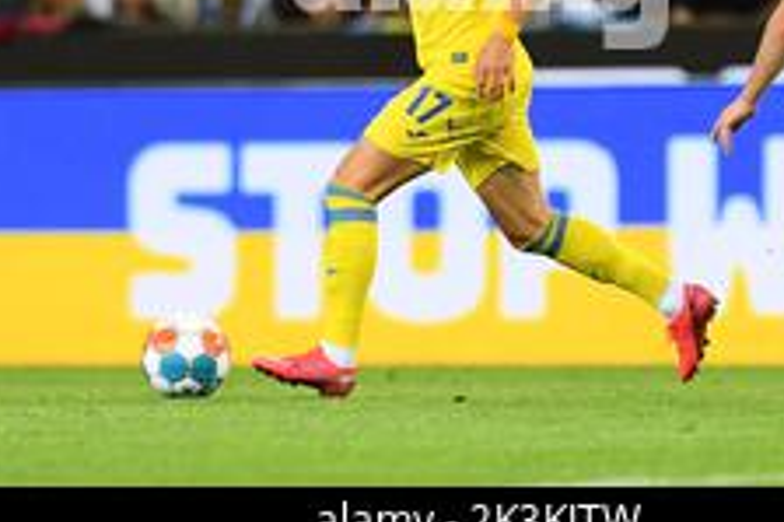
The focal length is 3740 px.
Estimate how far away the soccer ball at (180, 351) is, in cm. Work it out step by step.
Edge pixels: (141, 356), (230, 355)
Physical size ≈ 33.0 cm
Size in the image = sqrt((230 - 141)^2 + (356 - 355)^2) = 89 px
Distance from the camera = focal length * physical size / size in the image = 3740 * 33.0 / 89 = 1386.7 cm
